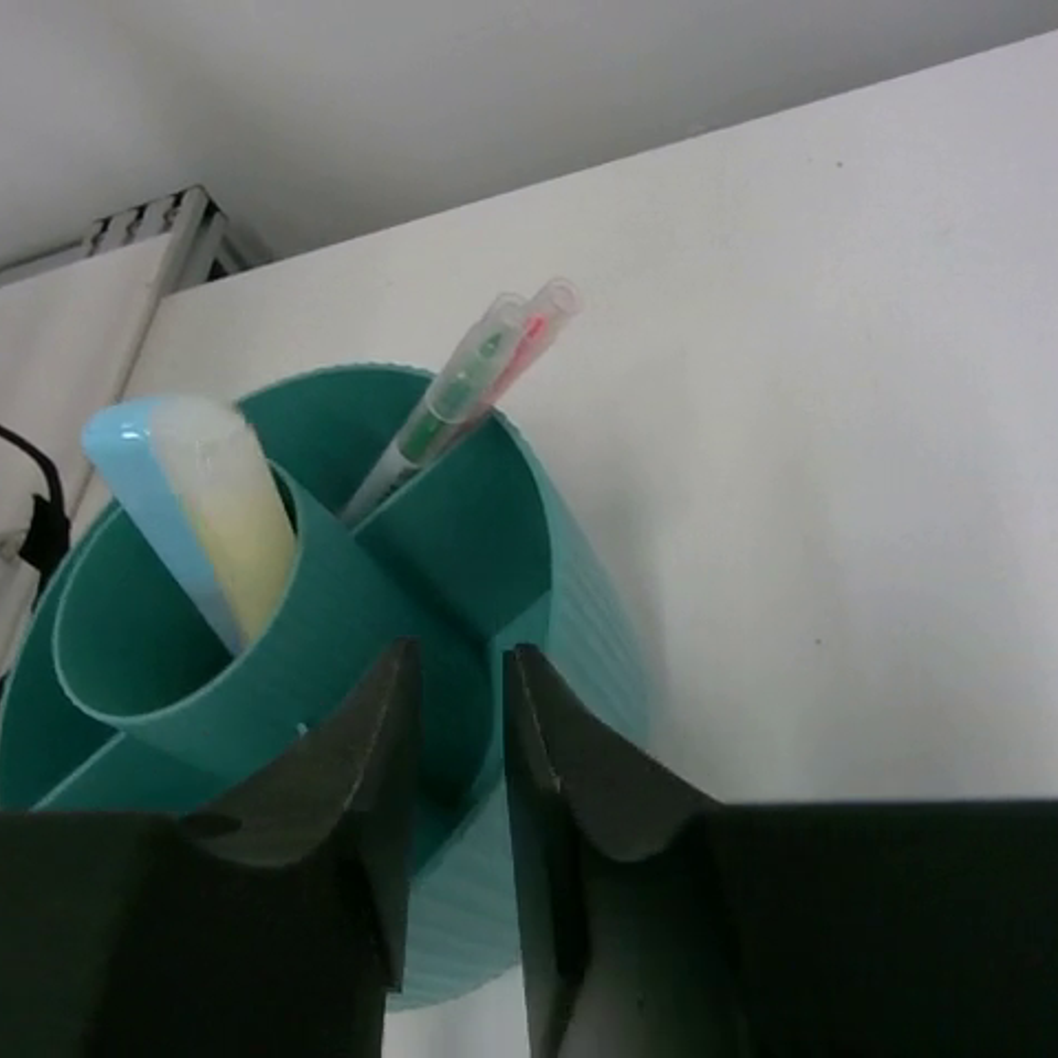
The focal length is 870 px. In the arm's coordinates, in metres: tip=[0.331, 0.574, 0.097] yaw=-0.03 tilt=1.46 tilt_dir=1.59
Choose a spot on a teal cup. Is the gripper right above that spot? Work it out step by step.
Teal cup: pixel (558, 596)
Spot straight below the gripper: (622, 829)
Error right in the image ≈ 0.015 m, after correcting for the viewing angle (in raw pixels, the point is left of the landing spot)
Error up in the image ≈ 0.016 m
Image right, in the arm's axes = (cos(yaw), sin(yaw)) = (cos(-0.03), sin(-0.03)) = (1.000, -0.030)
Image up, in the arm's axes = (-sin(yaw), cos(yaw)) = (0.030, 1.000)
Move = error right × image right + error up × image up = 0.015 × (1.000, -0.030) + 0.016 × (0.030, 1.000) = (0.015, 0.016) m
New position = tip + move = (0.331, 0.574) + (0.015, 0.016) = (0.346, 0.590) m
Length of the move = √(0.015² + 0.016²) = 0.022 m
Lined up (within 0.02 m)? 0.022 ≥ 0.02, so no
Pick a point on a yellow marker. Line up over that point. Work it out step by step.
Yellow marker: pixel (245, 527)
Spot straight below the gripper: (622, 829)
Error right in the image ≈ -0.043 m
Error up in the image ≈ 0.035 m
Image right, in the arm's axes = (cos(yaw), sin(yaw)) = (cos(-0.03), sin(-0.03)) = (1.000, -0.030)
Image up, in the arm's axes = (-sin(yaw), cos(yaw)) = (0.030, 1.000)
Move = error right × image right + error up × image up = -0.043 × (1.000, -0.030) + 0.035 × (0.030, 1.000) = (-0.042, 0.036) m
New position = tip + move = (0.331, 0.574) + (-0.042, 0.036) = (0.289, 0.610) m
Length of the move = √((-0.042)² + 0.036²) = 0.055 m
Already lined up (within 0.02 m)? 0.055 ≥ 0.02, so no
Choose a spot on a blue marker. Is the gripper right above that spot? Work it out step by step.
Blue marker: pixel (135, 452)
Spot straight below the gripper: (622, 829)
Error right in the image ≈ -0.055 m
Error up in the image ≈ 0.042 m
Image right, in the arm's axes = (cos(yaw), sin(yaw)) = (cos(-0.03), sin(-0.03)) = (1.000, -0.030)
Image up, in the arm's axes = (-sin(yaw), cos(yaw)) = (0.030, 1.000)
Move = error right × image right + error up × image up = -0.055 × (1.000, -0.030) + 0.042 × (0.030, 1.000) = (-0.054, 0.044) m
New position = tip + move = (0.331, 0.574) + (-0.054, 0.044) = (0.277, 0.618) m
Length of the move = √((-0.054)² + 0.044²) = 0.070 m
Lined up (within 0.02 m)? 0.070 ≥ 0.02, so no
